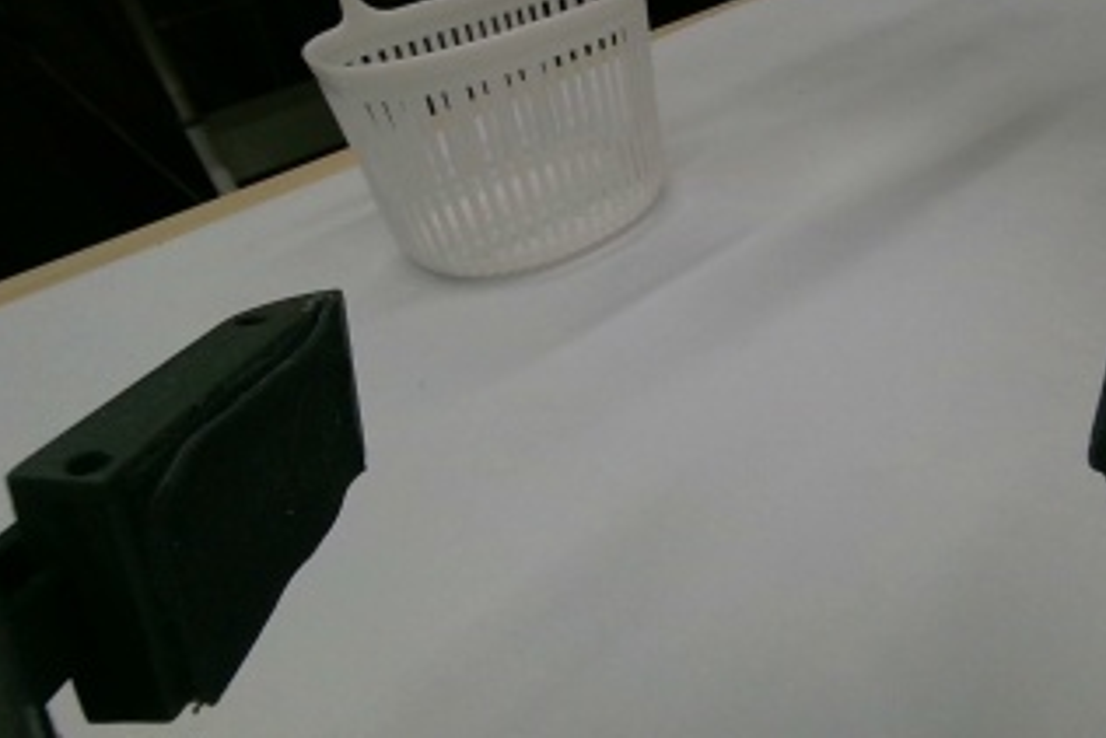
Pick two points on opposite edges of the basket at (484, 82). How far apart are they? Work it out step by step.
Actual size ≈ 12.3 cm
Edges: (328, 98), (648, 63)
Size in the image = √((648 − 328)² + (98 − 63)²) = 322 px
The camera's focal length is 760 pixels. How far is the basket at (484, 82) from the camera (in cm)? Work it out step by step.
Depth = focal length × actual size ÷ size in the image = 760 × 12.3 ÷ 322 = 29.0 cm
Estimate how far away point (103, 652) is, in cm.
5.9
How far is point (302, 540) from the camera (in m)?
0.078
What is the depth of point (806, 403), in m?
0.232
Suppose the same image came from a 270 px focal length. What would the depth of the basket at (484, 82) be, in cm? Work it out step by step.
Depth = focal length × actual size ÷ size in the image = 270 × 12.3 ÷ 322 = 10.3 cm
